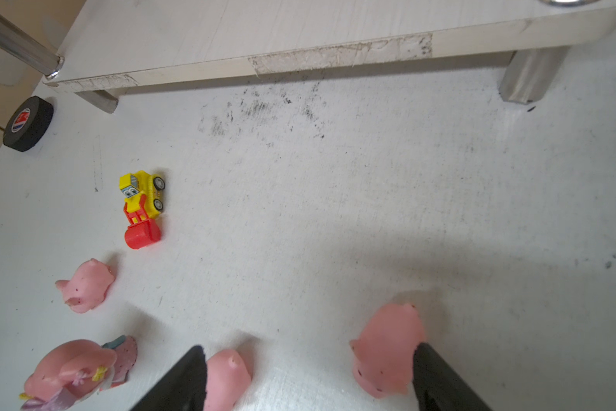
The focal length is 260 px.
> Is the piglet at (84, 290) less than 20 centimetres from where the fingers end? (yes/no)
no
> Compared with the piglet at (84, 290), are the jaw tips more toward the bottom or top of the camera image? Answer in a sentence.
The jaw tips are nearer the bottom of the camera image than the piglet at (84, 290).
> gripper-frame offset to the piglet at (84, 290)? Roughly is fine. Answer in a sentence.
The hand-frame displacement from the fingertips to the piglet at (84, 290) is 20 centimetres left, 8 centimetres down and 12 centimetres forward.
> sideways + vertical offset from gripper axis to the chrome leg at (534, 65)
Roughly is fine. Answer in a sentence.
The in-plane displacement from the gripper axis to the chrome leg at (534, 65) amounts to 13 centimetres right and 9 centimetres up.
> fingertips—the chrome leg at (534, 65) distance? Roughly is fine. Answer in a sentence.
Measured at the fingertips, my distance to the chrome leg at (534, 65) is 19 centimetres.
